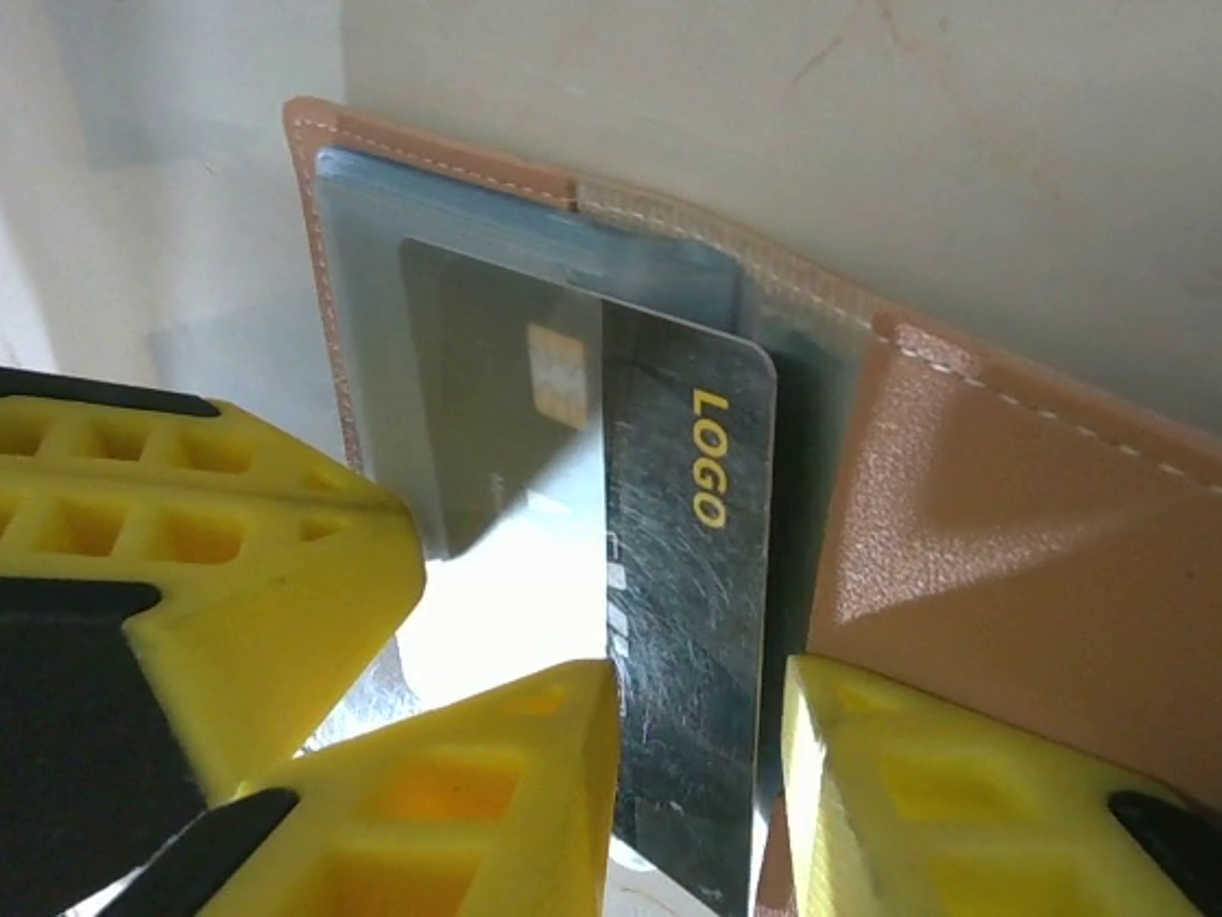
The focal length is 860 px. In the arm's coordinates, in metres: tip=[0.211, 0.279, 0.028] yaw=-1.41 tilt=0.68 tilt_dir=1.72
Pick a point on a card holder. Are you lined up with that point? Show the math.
Card holder: at (1055, 557)
Where the gripper would land if lowered vertically: (721, 681)
Offset right in the picture ≈ 0.031 m
Offset up in the picture ≈ 0.029 m
Picture right, in the arm's axes = (cos(yaw), sin(yaw)) = (cos(-1.41), sin(-1.41)) = (0.160, -0.987)
Picture up, in the arm's axes = (-sin(yaw), cos(yaw)) = (0.987, 0.160)
Move = offset right × picture right + offset up × picture up = 0.031 × (0.160, -0.987) + 0.029 × (0.987, 0.160) = (0.034, -0.026) m
Target = tip + move = (0.211, 0.279) + (0.034, -0.026) = (0.245, 0.253) m
Distance to move = √(0.034² + (-0.026)²) = 0.043 m
Lined up (within 0.02 m)? 0.043 ≥ 0.02, so no
